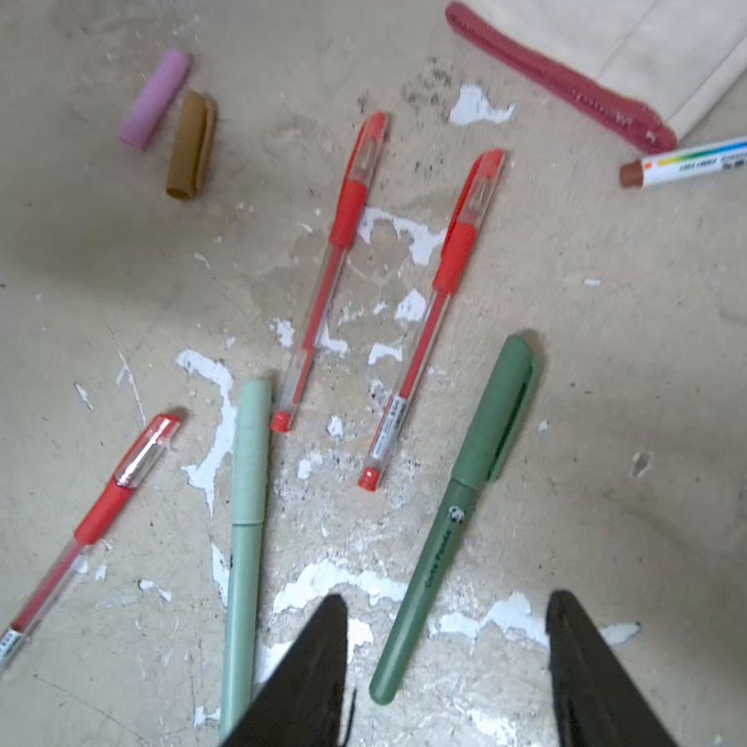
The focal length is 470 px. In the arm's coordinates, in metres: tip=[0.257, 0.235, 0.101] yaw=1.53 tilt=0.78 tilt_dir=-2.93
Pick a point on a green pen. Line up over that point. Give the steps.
Green pen: pixel (454, 518)
Going straight down, the gripper lands at: (494, 563)
Error right in the image ≈ -0.013 m
Error up in the image ≈ 0.015 m
Image right, in the arm's axes = (cos(yaw), sin(yaw)) = (cos(1.53), sin(1.53)) = (0.041, 0.999)
Image up, in the arm's axes = (-sin(yaw), cos(yaw)) = (-0.999, 0.041)
Move = error right * image right + error up * image up = -0.013 * (0.041, 0.999) + 0.015 * (-0.999, 0.041) = (-0.016, -0.012) m
Target = tip + move = (0.257, 0.235) + (-0.016, -0.012) = (0.241, 0.223) m
Distance to move = sqrt((-0.016)^2 + (-0.012)^2) = 0.02000 m
Lined up before moving (within 0.02 m)? 0.02000 >= 0.02, so no
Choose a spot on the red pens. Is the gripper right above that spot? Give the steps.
Red pens: pixel (431, 316)
Going straight down, the gripper lands at: (494, 563)
Error right in the image ≈ -0.023 m
Error up in the image ≈ 0.092 m
Image right, in the arm's axes = (cos(yaw), sin(yaw)) = (cos(1.53), sin(1.53)) = (0.041, 0.999)
Image up, in the arm's axes = (-sin(yaw), cos(yaw)) = (-0.999, 0.041)
Move = error right * image right + error up * image up = -0.023 * (0.041, 0.999) + 0.092 * (-0.999, 0.041) = (-0.093, -0.019) m
Target = tip + move = (0.257, 0.235) + (-0.093, -0.019) = (0.164, 0.216) m
Distance to move = sqrt((-0.093)^2 + (-0.019)^2) = 0.095 m
Lined up (within 0.02 m)? 0.095 >= 0.02, so no
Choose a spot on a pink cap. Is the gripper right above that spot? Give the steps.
Pink cap: pixel (156, 99)
Going straight down, the gripper lands at: (494, 563)
Error right in the image ≈ -0.180 m
Error up in the image ≈ 0.222 m
Image right, in the arm's axes = (cos(yaw), sin(yaw)) = (cos(1.53), sin(1.53)) = (0.041, 0.999)
Image up, in the arm's axes = (-sin(yaw), cos(yaw)) = (-0.999, 0.041)
Move = error right * image right + error up * image up = -0.180 * (0.041, 0.999) + 0.222 * (-0.999, 0.041) = (-0.229, -0.171) m
Target = tip + move = (0.257, 0.235) + (-0.229, -0.171) = (0.028, 0.064) m
Distance to move = sqrt((-0.229)^2 + (-0.171)^2) = 0.286 m
Lined up (within 0.02 m)? 0.286 >= 0.02, so no
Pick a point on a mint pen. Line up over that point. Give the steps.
Mint pen: pixel (246, 541)
Going straight down, the gripper lands at: (494, 563)
Error right in the image ≈ -0.100 m
Error up in the image ≈ 0.007 m
Image right, in the arm's axes = (cos(yaw), sin(yaw)) = (cos(1.53), sin(1.53)) = (0.041, 0.999)
Image up, in the arm's axes = (-sin(yaw), cos(yaw)) = (-0.999, 0.041)
Move = error right * image right + error up * image up = -0.100 * (0.041, 0.999) + 0.007 * (-0.999, 0.041) = (-0.011, -0.100) m
Target = tip + move = (0.257, 0.235) + (-0.011, -0.100) = (0.246, 0.135) m
Distance to move = sqrt((-0.011)^2 + (-0.100)^2) = 0.101 m
Lined up before moving (within 0.02 m)? 0.101 >= 0.02, so no
